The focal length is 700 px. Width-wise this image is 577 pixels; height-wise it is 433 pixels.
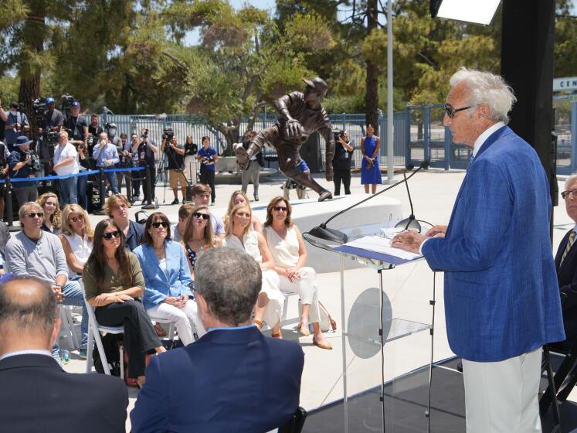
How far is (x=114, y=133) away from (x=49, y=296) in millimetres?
14759

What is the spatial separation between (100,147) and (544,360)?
472 inches

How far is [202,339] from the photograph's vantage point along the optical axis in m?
2.17

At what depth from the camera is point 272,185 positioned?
2114 cm

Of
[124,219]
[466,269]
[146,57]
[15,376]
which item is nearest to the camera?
[15,376]

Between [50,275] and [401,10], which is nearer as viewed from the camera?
[50,275]

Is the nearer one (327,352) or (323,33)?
(327,352)

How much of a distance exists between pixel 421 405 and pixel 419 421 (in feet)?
0.83

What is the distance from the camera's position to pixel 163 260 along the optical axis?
5.36m

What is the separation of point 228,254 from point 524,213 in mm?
1154

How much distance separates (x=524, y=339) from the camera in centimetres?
274

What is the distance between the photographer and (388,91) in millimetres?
19630

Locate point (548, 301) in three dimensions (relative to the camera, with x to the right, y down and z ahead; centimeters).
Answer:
(105, 34, 282)

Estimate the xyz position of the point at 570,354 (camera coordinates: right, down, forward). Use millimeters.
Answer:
(1563, 764, 3866)

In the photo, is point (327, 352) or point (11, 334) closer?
point (11, 334)

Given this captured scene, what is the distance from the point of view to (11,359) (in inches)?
77.0

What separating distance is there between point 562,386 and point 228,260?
290 centimetres

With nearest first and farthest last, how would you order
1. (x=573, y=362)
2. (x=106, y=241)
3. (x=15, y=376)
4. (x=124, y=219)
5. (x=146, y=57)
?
(x=15, y=376), (x=573, y=362), (x=106, y=241), (x=124, y=219), (x=146, y=57)

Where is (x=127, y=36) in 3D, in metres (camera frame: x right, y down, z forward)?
(-4.54, -5.07, 19.68)

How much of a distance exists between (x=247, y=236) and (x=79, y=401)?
4115mm

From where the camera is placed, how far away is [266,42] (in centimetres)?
2476

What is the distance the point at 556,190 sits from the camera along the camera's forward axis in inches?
190

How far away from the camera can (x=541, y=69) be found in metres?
4.05
